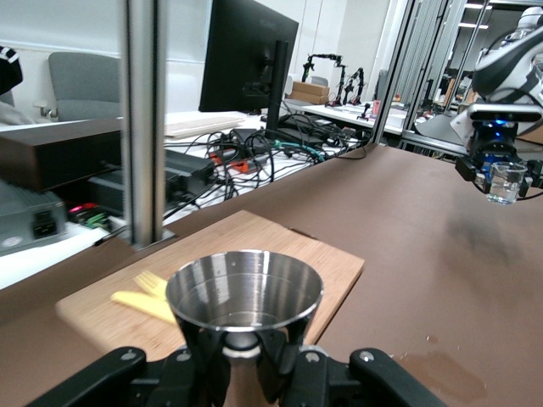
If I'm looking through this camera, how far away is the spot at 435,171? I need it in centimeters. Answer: 116.7 cm
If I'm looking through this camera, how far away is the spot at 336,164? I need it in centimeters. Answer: 104.2 cm
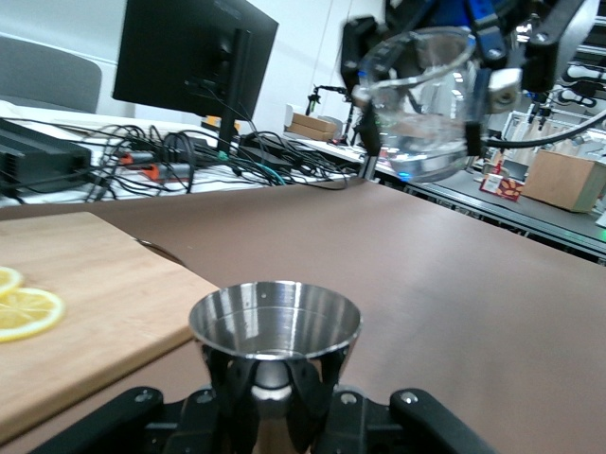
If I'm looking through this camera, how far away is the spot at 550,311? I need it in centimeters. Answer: 57.8 cm
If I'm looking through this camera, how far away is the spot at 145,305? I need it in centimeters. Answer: 30.1 cm
